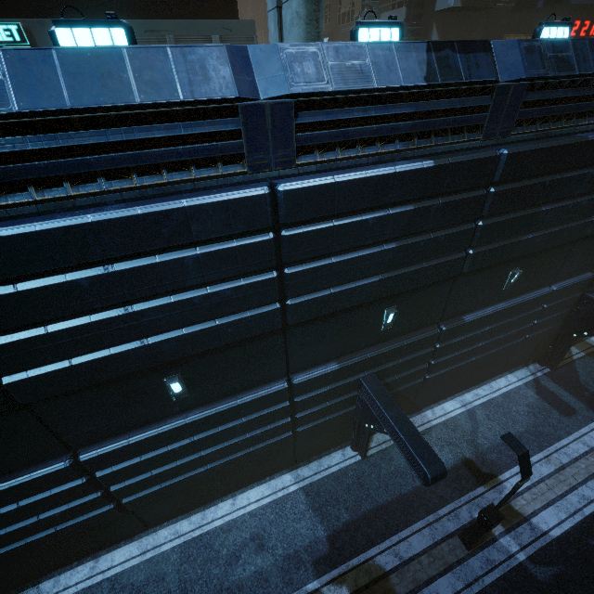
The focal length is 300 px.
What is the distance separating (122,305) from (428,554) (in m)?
12.8

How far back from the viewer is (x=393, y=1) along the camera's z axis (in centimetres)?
1872

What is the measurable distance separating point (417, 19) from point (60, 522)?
2698 centimetres

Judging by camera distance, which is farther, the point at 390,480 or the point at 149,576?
the point at 390,480

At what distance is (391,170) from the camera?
649 centimetres

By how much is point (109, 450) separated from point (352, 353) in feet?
24.5

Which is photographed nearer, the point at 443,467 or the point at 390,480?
the point at 443,467

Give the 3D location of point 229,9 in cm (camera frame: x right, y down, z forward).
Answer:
(-309, -1319, 1364)

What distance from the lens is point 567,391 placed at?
15.3m

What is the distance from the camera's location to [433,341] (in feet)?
36.6

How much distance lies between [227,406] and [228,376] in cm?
110

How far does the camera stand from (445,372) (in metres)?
13.0

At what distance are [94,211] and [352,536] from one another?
13.0 m

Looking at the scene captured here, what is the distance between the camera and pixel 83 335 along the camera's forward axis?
19.2 feet

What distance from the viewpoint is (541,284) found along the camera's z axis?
12.4 meters

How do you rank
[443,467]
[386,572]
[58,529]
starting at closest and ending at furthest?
[443,467]
[58,529]
[386,572]

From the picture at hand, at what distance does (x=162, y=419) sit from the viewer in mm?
8445

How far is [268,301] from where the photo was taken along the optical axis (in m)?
7.15

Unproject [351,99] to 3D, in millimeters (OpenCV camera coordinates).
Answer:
(1080, -3925, 5910)

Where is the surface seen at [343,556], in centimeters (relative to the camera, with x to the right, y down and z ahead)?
(165, 913, 1045)

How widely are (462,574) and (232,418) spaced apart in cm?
942

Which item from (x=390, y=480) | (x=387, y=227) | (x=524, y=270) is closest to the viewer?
(x=387, y=227)

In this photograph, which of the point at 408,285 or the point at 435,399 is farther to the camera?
the point at 435,399
